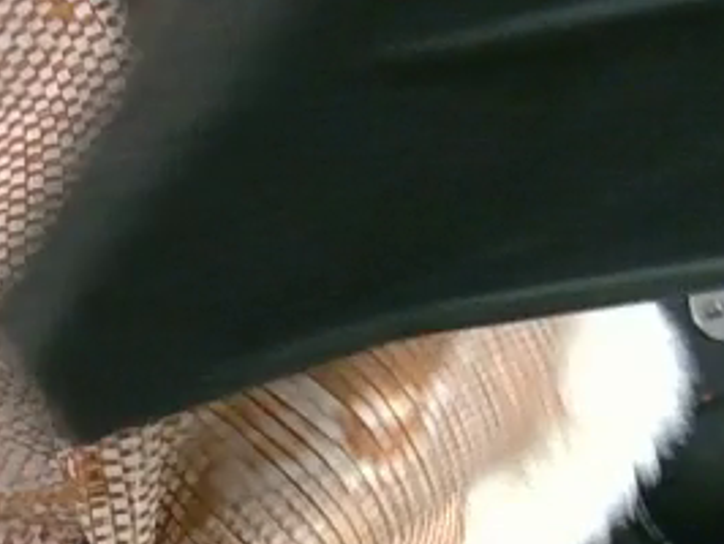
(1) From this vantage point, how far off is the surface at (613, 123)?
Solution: approx. 83 mm
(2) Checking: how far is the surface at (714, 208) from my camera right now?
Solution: approx. 84 mm
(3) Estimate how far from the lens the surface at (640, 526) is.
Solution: approx. 444 mm
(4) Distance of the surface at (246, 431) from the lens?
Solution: approx. 112 mm
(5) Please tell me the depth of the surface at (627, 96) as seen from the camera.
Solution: approx. 82 mm
